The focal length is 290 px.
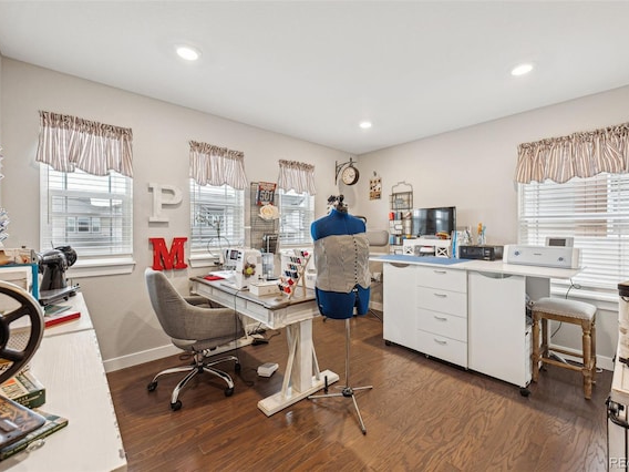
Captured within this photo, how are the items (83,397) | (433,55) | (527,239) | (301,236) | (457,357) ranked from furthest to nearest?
1. (301,236)
2. (527,239)
3. (457,357)
4. (433,55)
5. (83,397)

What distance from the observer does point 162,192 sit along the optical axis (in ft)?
9.87

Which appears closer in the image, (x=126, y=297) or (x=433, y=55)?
(x=433, y=55)

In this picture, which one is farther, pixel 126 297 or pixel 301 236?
pixel 301 236

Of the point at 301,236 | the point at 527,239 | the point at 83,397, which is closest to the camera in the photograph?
the point at 83,397

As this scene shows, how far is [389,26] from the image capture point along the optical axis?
1845 millimetres

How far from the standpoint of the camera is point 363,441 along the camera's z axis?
176 cm

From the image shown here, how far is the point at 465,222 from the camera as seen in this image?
3.58m

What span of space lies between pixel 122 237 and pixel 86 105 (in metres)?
1.20

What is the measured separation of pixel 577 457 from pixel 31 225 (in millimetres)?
4092

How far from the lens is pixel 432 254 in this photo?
10.9ft

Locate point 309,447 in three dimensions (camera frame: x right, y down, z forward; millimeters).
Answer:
(-24, 1261, 1717)

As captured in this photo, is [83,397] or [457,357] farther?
[457,357]

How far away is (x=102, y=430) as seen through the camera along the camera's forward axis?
73 centimetres

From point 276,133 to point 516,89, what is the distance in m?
2.73

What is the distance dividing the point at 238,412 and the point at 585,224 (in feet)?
11.7

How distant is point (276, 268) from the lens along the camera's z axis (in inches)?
155

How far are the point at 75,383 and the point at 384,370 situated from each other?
232 centimetres

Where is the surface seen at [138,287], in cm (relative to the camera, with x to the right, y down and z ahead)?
(-170, 50, 288)

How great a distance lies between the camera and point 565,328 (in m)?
2.78

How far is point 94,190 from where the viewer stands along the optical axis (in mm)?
2731

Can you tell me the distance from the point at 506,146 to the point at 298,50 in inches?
102

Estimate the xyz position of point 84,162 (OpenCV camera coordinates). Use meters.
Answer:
(-1.99, -0.64, 2.59)
